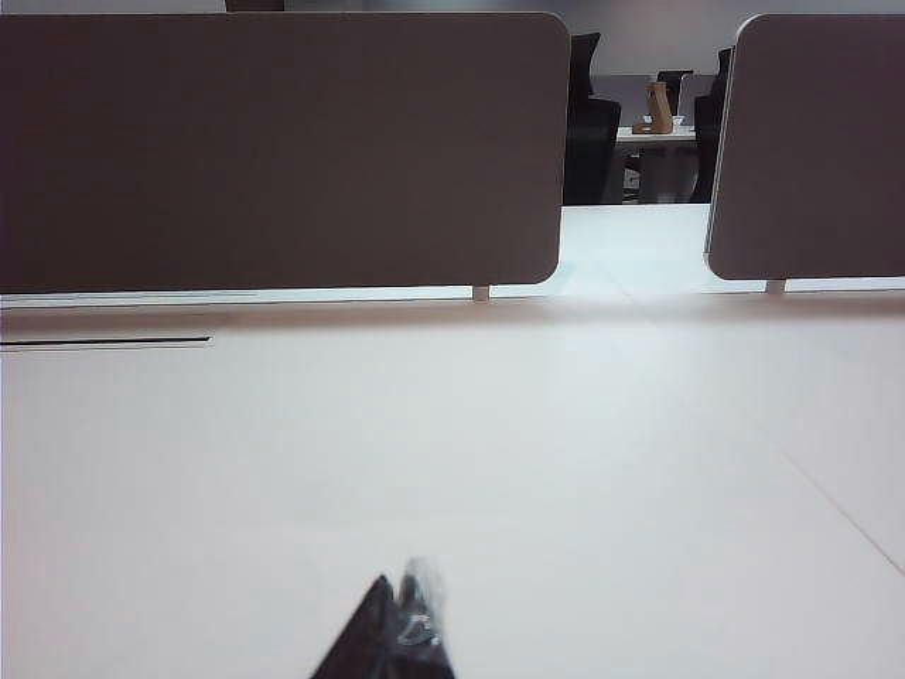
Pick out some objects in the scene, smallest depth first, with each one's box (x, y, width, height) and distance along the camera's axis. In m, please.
- white desk: [3, 207, 902, 472]; 0.471 m
- dark brown desk divider: [0, 13, 568, 281]; 0.764 m
- dark brown desk divider: [707, 14, 198, 265]; 0.813 m
- black office chair: [656, 69, 38, 47]; 4.757 m

